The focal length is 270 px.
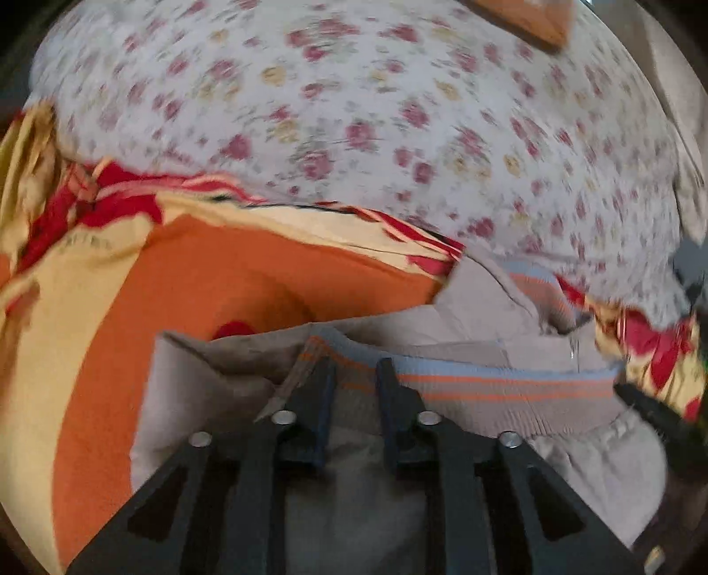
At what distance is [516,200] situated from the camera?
9.84 inches

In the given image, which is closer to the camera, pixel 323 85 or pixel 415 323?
pixel 415 323

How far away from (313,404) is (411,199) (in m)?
0.22

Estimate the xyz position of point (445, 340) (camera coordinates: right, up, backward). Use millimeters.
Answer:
(52, -25, -149)

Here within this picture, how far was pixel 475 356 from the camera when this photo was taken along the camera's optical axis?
0.452 feet

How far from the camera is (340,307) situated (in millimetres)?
170

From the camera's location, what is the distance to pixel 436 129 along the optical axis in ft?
0.72

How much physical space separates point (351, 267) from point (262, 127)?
157 millimetres

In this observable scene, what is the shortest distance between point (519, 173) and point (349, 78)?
0.21m

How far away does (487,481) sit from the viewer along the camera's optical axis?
61mm

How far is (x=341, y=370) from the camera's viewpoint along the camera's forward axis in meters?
0.11

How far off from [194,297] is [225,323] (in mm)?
27

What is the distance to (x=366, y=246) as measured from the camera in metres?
0.23

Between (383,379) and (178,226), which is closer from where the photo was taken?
(383,379)

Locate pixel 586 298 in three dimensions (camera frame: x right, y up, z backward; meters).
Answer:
(0.354, -0.003, -0.303)

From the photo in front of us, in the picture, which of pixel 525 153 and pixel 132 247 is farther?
pixel 525 153

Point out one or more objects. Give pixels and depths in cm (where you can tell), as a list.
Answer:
- white floral bedsheet (354,110): 20.8 cm
- beige jacket (478,304): 16.6 cm
- ribbed hem band (508,389)

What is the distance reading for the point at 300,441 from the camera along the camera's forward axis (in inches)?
2.78
